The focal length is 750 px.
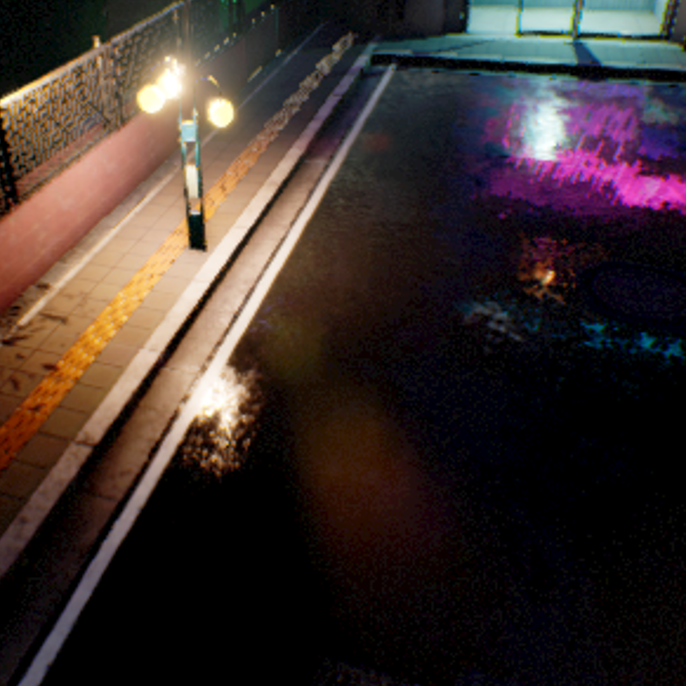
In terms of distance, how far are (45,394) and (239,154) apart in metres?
5.99

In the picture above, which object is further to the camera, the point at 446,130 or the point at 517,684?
the point at 446,130

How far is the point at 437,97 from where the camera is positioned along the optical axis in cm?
1462

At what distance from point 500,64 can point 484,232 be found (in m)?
7.38

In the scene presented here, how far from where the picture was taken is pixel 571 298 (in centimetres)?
907

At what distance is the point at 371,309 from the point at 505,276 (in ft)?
5.90

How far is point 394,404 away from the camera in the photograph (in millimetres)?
7484

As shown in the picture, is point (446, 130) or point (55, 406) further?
point (446, 130)

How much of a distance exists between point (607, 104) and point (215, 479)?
11295mm

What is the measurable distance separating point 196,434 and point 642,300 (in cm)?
530

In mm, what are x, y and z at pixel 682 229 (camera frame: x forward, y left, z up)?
(10478, -4341, 1568)

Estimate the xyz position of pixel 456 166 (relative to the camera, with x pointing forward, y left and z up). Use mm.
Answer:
(11991, -1722, 2849)

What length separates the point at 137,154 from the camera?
10357 mm

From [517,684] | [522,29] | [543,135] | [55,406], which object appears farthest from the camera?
[522,29]

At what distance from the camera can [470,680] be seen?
5.42 meters

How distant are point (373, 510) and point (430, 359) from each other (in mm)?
2094

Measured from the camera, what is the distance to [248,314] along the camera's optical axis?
855 centimetres

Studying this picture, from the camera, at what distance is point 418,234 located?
33.4ft

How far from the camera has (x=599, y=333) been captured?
8.55 m

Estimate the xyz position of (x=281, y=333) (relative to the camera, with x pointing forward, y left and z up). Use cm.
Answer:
(829, 71, 14)

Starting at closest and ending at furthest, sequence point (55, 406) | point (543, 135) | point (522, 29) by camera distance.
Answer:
point (55, 406)
point (543, 135)
point (522, 29)

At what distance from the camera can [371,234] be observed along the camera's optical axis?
33.2ft
